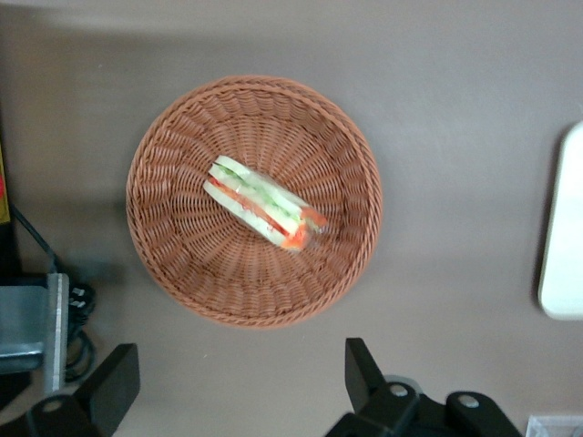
[request] Checking: how far is the spot at pixel (234,288) from my camera right now? Reply in plain English.
[reply] The distance from the camera to the spot at pixel (234,288) is 18.3 inches.
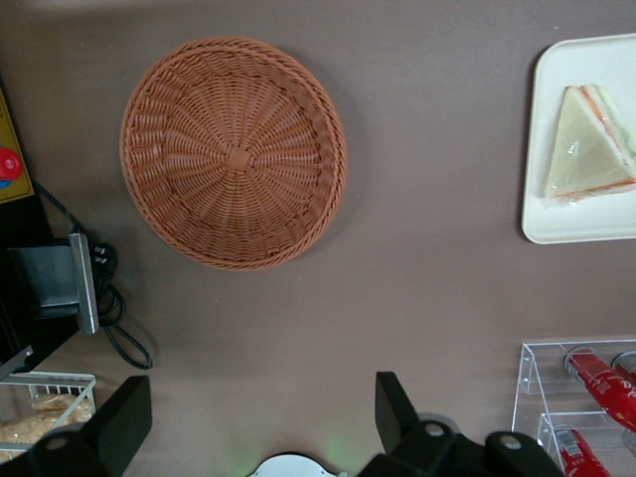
[request] Checking: how far is the spot at pixel (196,460) from my camera right now? Reply in plain English.
[reply] The distance from the camera to the spot at pixel (196,460) is 29.0 inches.
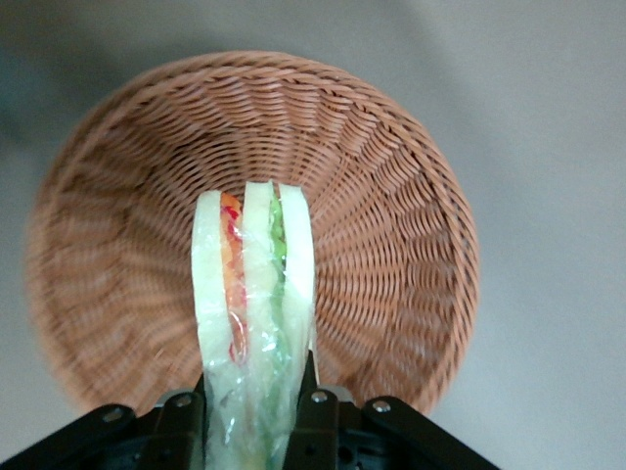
[request] Checking: how far is the spot at pixel (98,354) from my camera right now? Reply in plain English.
[reply] The distance from the camera to the spot at pixel (98,354) is 10.5 inches.
